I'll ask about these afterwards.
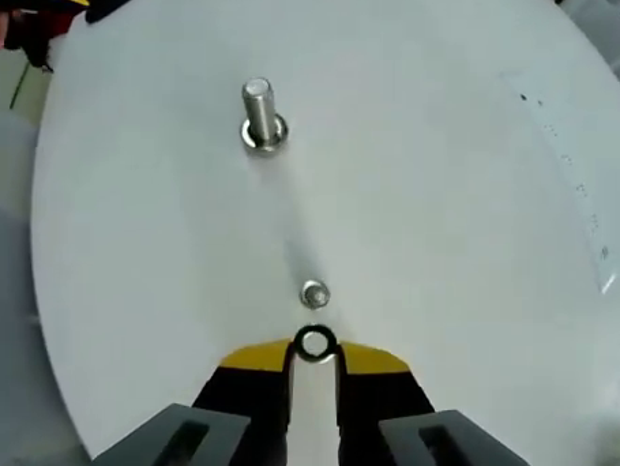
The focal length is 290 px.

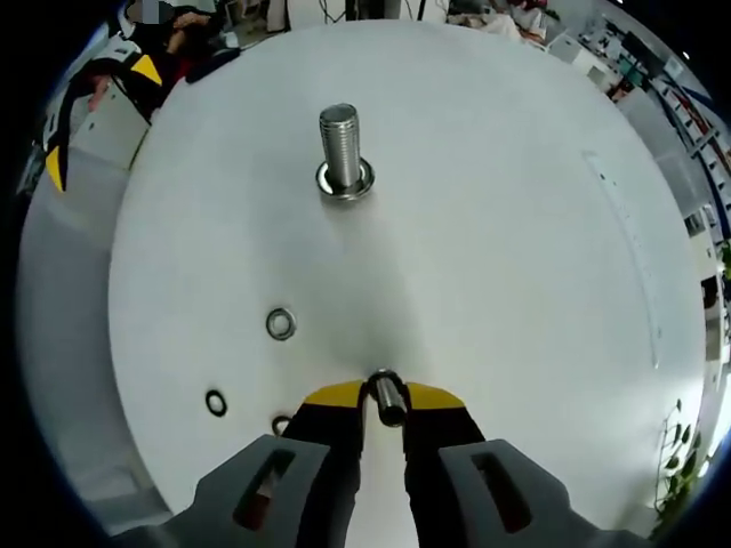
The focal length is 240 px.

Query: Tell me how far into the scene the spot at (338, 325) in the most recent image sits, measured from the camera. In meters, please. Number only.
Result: 0.135
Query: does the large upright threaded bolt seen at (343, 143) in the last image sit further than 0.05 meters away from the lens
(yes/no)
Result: yes
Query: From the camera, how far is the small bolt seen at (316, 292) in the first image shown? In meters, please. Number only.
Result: 0.198
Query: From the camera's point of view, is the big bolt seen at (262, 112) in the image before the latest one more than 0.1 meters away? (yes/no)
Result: yes
